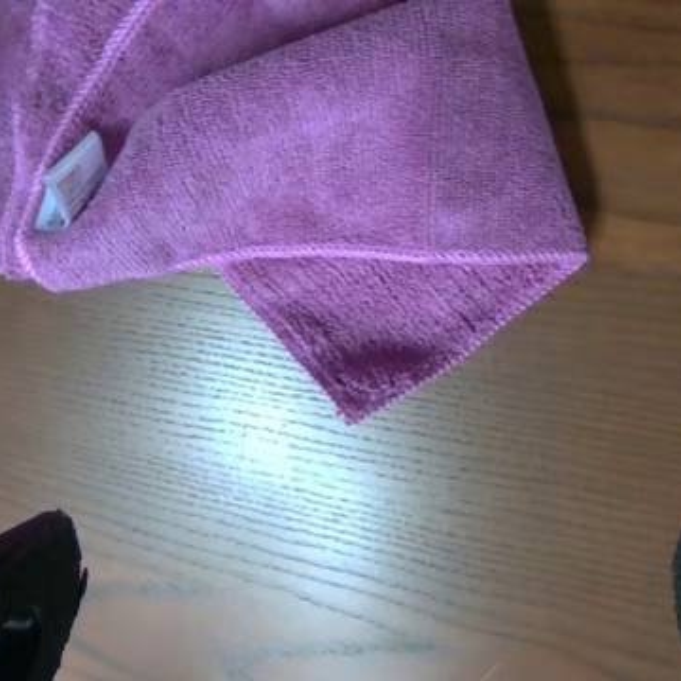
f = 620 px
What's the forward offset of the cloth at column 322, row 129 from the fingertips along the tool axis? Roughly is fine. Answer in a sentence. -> Looking down the gripper's axis, the fingertips are behind the cloth at column 322, row 129 by 12 centimetres.
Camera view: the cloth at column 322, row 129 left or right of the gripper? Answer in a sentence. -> In this image, the cloth at column 322, row 129 sits on the gripper's left.
